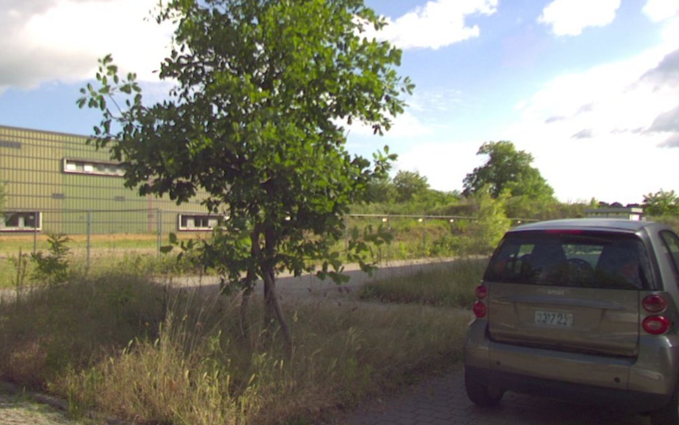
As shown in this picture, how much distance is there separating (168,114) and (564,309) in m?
4.03

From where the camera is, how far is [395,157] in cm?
767

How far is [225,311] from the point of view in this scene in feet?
27.4

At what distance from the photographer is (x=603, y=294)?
16.9 ft

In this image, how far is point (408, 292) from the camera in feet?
39.8

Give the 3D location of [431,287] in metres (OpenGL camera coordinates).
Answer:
(1.59, -1.31, -12.18)

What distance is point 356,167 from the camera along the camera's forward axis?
7.88 m

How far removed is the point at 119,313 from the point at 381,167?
13.7ft

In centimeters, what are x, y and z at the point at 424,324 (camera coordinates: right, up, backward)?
(106, -139, -868)

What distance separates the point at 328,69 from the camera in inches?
295

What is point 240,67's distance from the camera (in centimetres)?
761

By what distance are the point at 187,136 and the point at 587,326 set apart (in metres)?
3.95

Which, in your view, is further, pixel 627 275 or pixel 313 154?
pixel 313 154

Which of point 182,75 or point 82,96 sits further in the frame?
point 182,75

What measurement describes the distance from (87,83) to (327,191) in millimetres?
2699

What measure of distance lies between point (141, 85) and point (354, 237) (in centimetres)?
262

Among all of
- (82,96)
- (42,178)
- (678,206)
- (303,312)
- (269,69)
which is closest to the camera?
(82,96)

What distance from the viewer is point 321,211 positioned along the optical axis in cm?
727

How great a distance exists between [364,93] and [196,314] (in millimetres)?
4148

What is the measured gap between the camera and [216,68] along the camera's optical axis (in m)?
7.52

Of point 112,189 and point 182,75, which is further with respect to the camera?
point 112,189

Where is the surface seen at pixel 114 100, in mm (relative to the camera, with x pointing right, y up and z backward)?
(-2245, 1090, -6332)

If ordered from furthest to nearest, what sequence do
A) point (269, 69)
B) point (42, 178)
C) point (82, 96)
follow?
1. point (42, 178)
2. point (269, 69)
3. point (82, 96)
